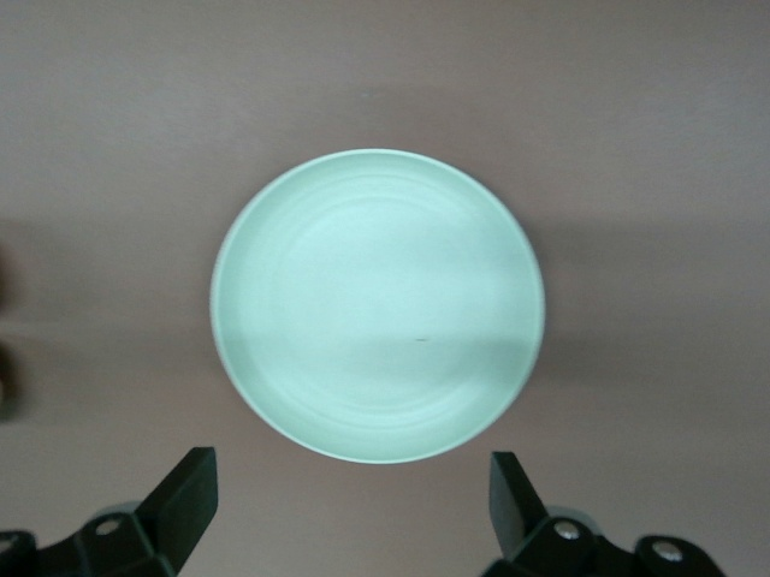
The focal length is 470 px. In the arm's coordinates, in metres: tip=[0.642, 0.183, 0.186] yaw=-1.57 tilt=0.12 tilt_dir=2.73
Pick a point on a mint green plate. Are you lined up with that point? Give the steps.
Mint green plate: at (378, 309)
Going straight down, the gripper lands at: (382, 316)
Error right in the picture ≈ -0.003 m
Error up in the picture ≈ 0.005 m
Picture right, in the arm's axes = (cos(yaw), sin(yaw)) = (cos(-1.57), sin(-1.57)) = (0.001, -1.000)
Picture up, in the arm's axes = (-sin(yaw), cos(yaw)) = (1.000, 0.001)
Move = error right · picture right + error up · picture up = -0.003 · (0.001, -1.000) + 0.005 · (1.000, 0.001) = (0.005, 0.003) m
New position = tip + move = (0.642, 0.183) + (0.005, 0.003) = (0.647, 0.186) m
Distance to move = √(0.005² + 0.003²) = 0.006 m
Lined up (within 0.02 m)? 0.006 < 0.02, so yes
